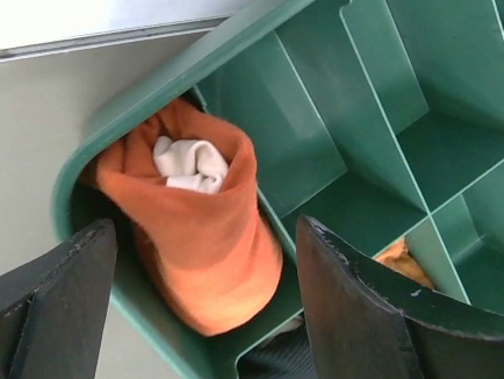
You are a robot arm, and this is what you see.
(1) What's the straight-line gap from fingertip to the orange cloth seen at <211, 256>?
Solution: 12 mm
